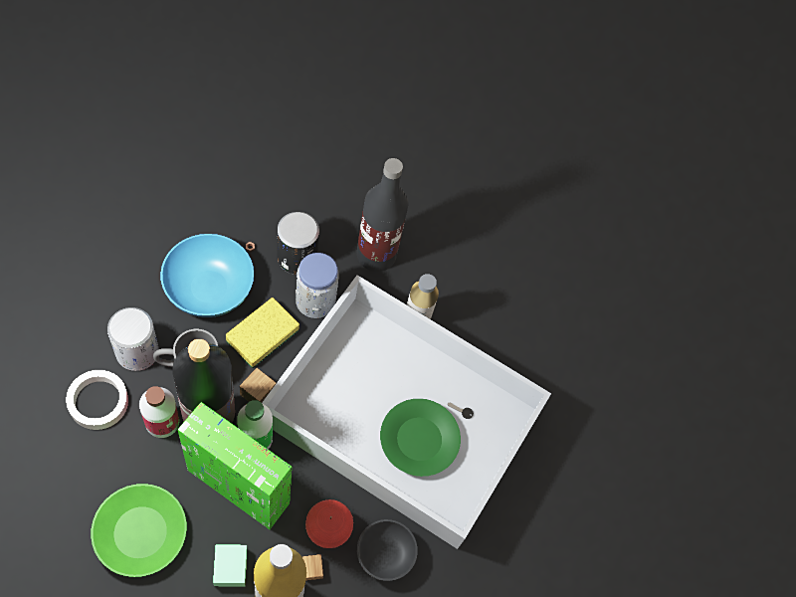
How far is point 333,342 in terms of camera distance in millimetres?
1865

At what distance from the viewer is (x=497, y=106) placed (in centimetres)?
214.0

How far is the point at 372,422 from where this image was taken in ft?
5.93

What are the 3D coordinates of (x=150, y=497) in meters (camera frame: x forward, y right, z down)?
(1.698, -0.405, 0.325)

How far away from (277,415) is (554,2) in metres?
1.15

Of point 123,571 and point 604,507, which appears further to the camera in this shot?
point 604,507

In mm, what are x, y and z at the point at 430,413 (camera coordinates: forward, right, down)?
(1816, 57, 201)

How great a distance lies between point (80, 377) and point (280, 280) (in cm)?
39.4

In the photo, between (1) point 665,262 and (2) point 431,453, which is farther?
(1) point 665,262

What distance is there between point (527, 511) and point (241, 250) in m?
0.69

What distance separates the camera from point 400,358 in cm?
186.6

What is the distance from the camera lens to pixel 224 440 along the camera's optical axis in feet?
5.08

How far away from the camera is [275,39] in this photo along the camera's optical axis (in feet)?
7.06

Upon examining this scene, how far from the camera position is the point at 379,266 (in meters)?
1.92

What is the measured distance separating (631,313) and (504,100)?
1.723 ft

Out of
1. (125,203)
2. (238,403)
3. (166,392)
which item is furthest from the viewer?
(125,203)

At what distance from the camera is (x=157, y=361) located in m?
1.77
